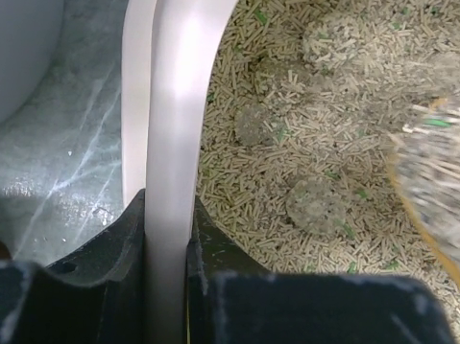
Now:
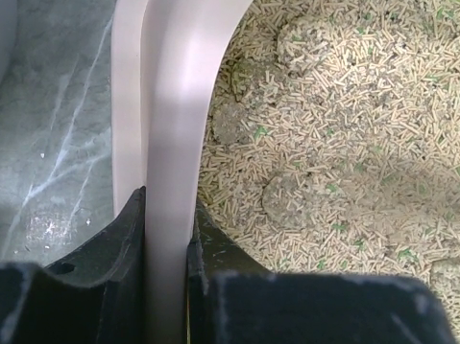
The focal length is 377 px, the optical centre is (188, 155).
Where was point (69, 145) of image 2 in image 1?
[95, 146]
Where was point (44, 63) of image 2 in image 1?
[81, 67]
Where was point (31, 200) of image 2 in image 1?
[54, 194]
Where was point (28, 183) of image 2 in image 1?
[54, 177]
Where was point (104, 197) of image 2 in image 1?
[122, 201]
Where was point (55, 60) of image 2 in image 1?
[91, 65]
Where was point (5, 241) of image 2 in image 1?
[27, 229]
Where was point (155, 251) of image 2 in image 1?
on the gripper
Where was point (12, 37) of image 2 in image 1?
[55, 40]
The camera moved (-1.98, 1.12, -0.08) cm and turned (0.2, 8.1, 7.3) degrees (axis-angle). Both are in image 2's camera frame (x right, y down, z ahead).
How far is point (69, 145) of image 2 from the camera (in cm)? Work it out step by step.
In image 1: (95, 146)
Lens distortion: small
Without the rotation = (95, 146) rotated by (-0.2, -8.1, -7.3) degrees = (36, 163)
Disparity in x = 36 - 69 = -33 px
Pixels from centre = 36 - 188 = -152 px
Depth = (focal length · move right - pixels from centre · move ahead) / disparity = (377 · (-1.98) - (-152) · (-0.08)) / (-33) = (-746.46 - 12.16) / (-33) = -758.62 / (-33) = 23.0 cm
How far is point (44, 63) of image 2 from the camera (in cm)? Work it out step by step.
In image 1: (81, 67)
Lens distortion: small
Without the rotation = (81, 67) rotated by (-0.2, -8.1, -7.3) degrees = (10, 82)
Disparity in x = 10 - 44 = -34 px
Pixels from centre = 10 - 188 = -178 px
Depth = (focal length · move right - pixels from centre · move ahead) / disparity = (377 · (-1.98) - (-178) · (-0.08)) / (-34) = (-746.46 - 14.24) / (-34) = -760.7 / (-34) = 22.4 cm
